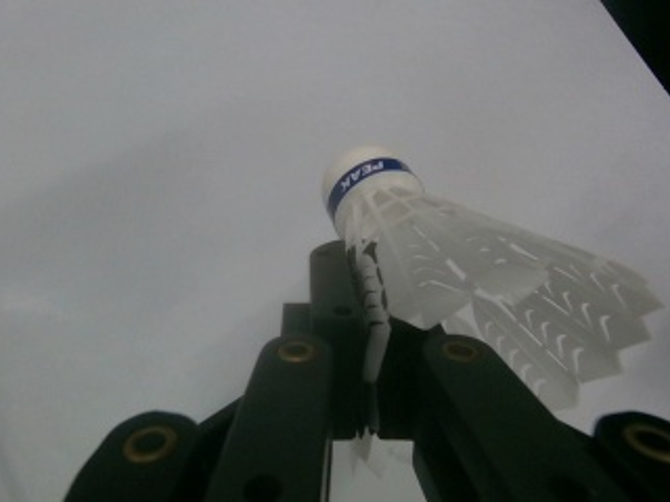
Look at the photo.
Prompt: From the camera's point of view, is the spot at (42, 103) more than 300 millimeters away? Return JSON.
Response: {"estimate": false}

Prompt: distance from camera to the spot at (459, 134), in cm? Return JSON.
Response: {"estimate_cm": 29.8}

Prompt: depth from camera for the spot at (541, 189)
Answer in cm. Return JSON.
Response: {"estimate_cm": 31.2}

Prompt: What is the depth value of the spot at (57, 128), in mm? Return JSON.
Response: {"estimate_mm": 201}

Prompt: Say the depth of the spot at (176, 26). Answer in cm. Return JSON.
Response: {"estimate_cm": 24.0}

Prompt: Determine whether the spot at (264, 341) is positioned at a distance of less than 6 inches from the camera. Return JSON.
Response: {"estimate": false}

